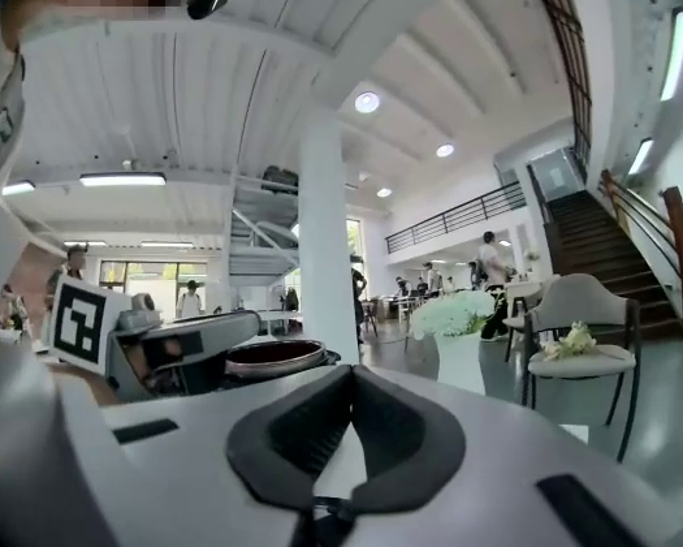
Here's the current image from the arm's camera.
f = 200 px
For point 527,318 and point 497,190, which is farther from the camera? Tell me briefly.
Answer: Of point 527,318 and point 497,190, the one with the larger depth is point 497,190.
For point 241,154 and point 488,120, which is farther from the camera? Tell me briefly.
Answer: Of point 241,154 and point 488,120, the one with the larger depth is point 488,120.
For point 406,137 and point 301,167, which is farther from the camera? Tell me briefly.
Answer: Of point 406,137 and point 301,167, the one with the larger depth is point 406,137.
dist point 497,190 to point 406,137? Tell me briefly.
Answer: The estimated distance from point 406,137 to point 497,190 is 3.21 metres.
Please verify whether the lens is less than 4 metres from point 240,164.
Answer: Yes
